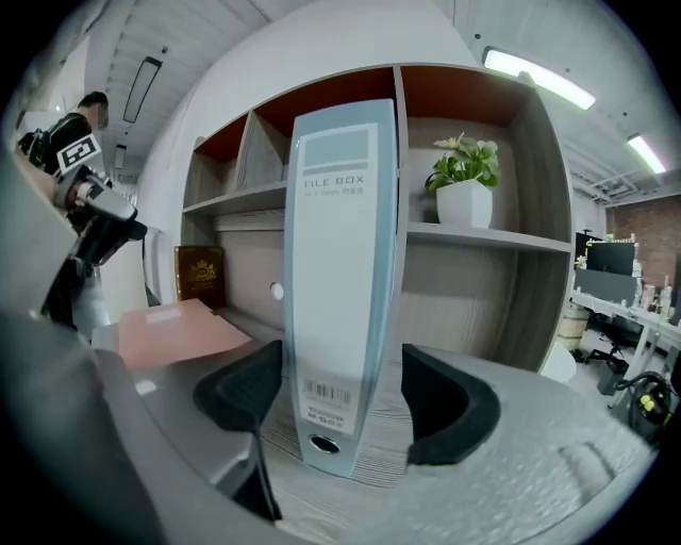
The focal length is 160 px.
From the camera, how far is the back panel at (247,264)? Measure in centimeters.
45 centimeters
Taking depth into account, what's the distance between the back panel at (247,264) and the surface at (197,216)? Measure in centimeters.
25 centimeters
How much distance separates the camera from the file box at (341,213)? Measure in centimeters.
7 centimeters
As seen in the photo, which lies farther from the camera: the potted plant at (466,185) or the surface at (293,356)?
the potted plant at (466,185)
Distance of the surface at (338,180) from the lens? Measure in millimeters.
70 millimeters
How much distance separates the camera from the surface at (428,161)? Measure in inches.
10 inches
